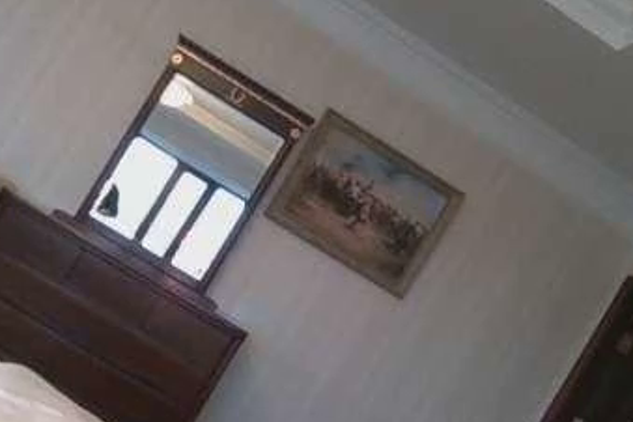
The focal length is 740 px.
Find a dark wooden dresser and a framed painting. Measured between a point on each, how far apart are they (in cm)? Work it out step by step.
Dark wooden dresser: pixel (84, 325), depth ≈ 299.0 cm
Framed painting: pixel (366, 200), depth ≈ 354.3 cm
Gap across the image ≈ 134.2 cm
Depth gap = 354.3 - 299.0 = 55.3 cm
Straight-line distance = √(gap across the image² + depth gap²) = √(134.2² + 55.3²) = 145.1 cm
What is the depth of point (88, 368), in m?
3.003
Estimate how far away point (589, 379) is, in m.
3.552
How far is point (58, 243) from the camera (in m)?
2.956
